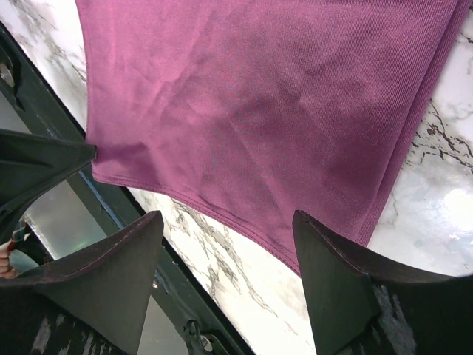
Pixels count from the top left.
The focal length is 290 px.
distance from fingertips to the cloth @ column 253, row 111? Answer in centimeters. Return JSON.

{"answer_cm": 6.8}

